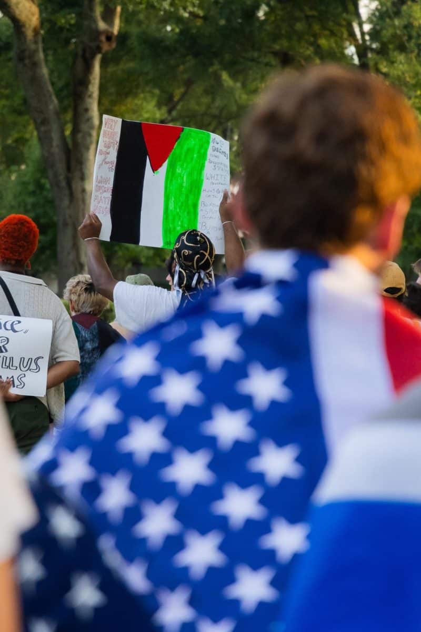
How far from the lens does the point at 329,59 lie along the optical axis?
116 ft

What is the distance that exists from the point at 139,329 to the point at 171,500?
224 inches

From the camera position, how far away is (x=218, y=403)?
271 cm

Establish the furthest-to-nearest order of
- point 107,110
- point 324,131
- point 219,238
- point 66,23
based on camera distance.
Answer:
1. point 107,110
2. point 66,23
3. point 219,238
4. point 324,131

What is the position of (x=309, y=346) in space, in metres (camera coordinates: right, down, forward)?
(0.15, 0.05, 2.65)

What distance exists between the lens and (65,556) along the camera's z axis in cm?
279

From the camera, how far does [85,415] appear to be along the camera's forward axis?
280 centimetres

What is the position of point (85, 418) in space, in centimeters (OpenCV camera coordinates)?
(-20, 16, 280)

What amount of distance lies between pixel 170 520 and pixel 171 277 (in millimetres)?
6410

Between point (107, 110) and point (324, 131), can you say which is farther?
point (107, 110)

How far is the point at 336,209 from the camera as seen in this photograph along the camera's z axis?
2592 millimetres

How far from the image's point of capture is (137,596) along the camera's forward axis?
2793mm

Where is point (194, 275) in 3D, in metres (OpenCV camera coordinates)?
(-0.08, -0.20, 8.49)

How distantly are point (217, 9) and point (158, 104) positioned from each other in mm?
20000

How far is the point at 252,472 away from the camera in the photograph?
271 cm

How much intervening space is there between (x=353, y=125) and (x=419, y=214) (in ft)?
130

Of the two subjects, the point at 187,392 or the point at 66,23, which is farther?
the point at 66,23

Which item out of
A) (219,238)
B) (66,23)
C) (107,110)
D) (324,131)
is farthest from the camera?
(107,110)

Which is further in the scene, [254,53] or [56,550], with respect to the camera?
[254,53]

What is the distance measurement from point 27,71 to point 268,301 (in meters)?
24.4

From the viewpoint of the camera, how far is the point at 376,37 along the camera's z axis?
32687mm

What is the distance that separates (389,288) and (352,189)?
6912mm

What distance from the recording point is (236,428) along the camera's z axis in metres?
2.70
